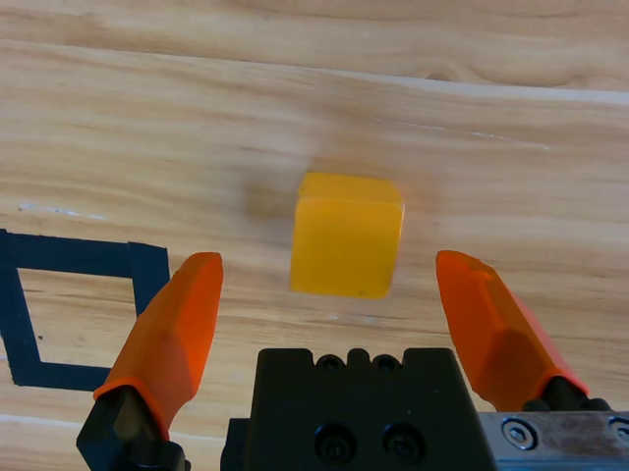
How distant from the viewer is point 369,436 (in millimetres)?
65

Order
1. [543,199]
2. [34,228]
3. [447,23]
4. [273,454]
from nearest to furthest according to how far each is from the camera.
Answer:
[273,454] → [447,23] → [543,199] → [34,228]

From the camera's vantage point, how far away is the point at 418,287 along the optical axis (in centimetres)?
19.2

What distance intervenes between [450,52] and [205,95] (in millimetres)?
101

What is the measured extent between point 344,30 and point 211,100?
6.1 centimetres

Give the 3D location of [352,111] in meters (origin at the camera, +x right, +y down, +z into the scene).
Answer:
(0.016, -0.055, 0.161)

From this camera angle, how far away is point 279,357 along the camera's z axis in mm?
81

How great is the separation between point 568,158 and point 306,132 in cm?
11.3

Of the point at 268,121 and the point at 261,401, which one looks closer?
the point at 261,401

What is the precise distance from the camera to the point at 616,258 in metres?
0.180

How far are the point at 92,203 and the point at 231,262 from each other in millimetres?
72

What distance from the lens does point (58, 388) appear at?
0.764 feet

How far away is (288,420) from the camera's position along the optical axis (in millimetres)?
68

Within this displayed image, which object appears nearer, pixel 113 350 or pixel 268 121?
pixel 268 121

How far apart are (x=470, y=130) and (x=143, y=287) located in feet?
0.572

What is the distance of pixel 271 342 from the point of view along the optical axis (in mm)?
210

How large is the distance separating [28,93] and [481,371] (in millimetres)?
208

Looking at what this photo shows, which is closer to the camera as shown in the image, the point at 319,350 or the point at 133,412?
the point at 133,412

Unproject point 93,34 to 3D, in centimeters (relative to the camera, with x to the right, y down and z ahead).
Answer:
(-8.9, -8.5, 15.5)

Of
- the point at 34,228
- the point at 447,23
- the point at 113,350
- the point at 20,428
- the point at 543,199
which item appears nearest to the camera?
the point at 447,23

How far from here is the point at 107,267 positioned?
19.7 centimetres

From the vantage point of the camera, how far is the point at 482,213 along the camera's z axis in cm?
17.5

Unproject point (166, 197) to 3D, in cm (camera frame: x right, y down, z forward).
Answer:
(-6.9, -2.2, 18.1)
